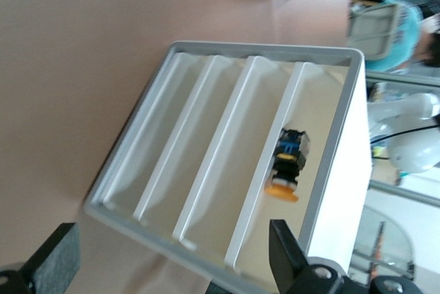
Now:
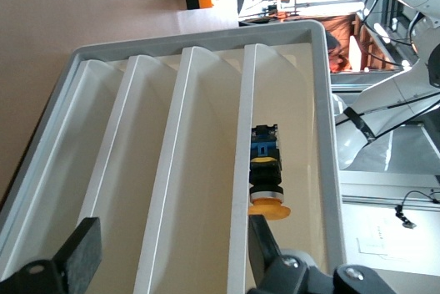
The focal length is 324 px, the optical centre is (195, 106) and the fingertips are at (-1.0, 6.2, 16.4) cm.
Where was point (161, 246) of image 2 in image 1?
[201, 201]
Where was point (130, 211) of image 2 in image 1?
[188, 172]
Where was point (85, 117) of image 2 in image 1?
[172, 95]
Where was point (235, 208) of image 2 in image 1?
[252, 187]
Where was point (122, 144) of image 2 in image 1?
[194, 120]
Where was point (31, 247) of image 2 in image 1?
[124, 183]
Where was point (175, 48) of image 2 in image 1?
[243, 54]
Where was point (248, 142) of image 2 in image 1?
[275, 142]
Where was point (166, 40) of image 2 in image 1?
[236, 47]
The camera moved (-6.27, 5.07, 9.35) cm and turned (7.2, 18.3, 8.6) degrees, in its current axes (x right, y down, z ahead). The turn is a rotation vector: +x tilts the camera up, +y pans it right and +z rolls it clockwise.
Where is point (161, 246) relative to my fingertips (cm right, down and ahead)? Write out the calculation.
Match in image 1: (201, 201)
Lens distortion: small
Without the rotation = (201, 201) rotated by (-7.2, -18.3, -8.6) degrees = (112, 258)
Disparity in x = 112 - 161 = -49 px
Pixels from centre = 112 - 195 = -83 px
Depth = (focal length * move right - pixels from centre * move ahead) / disparity = (324 * (-6.27) - (-83) * 9.35) / (-49) = (-2031.48 - (-776.05)) / (-49) = -1255.43 / (-49) = 25.6 cm
Right of the camera = (x - centre x) * depth / focal length = (161 - 195) * 25.6 / 324 = -2.7 cm
Down from the camera = (y - centre y) * depth / focal length = (246 - 106) * 25.6 / 324 = 11.1 cm
From the fingertips = (right, down, depth) - fingertips = (-2.7, 11.1, 25.6) - (-1.0, 6.2, 16.4) = (-1.7, 4.9, 9.2) cm
Would closing now pinch that exact spot? no
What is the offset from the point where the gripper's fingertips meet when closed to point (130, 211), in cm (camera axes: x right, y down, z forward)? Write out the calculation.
Match in image 1: (188, 172)
Lens distortion: small
Without the rotation = (188, 172) rotated by (-7.2, -18.3, -8.6) degrees = (93, 230)
Disparity in x = 93 - 130 = -37 px
Pixels from centre = 93 - 195 = -102 px
Depth = (focal length * move right - pixels from centre * move ahead) / disparity = (324 * (-6.27) - (-102) * 9.35) / (-37) = (-2031.48 - (-953.7)) / (-37) = -1077.78 / (-37) = 29.1 cm
Right of the camera = (x - centre x) * depth / focal length = (130 - 195) * 29.1 / 324 = -5.8 cm
Down from the camera = (y - centre y) * depth / focal length = (211 - 106) * 29.1 / 324 = 9.4 cm
From the fingertips = (right, down, depth) - fingertips = (-5.8, 9.4, 29.1) - (-1.0, 6.2, 16.4) = (-4.8, 3.2, 12.7) cm
Would closing now pinch that exact spot? no
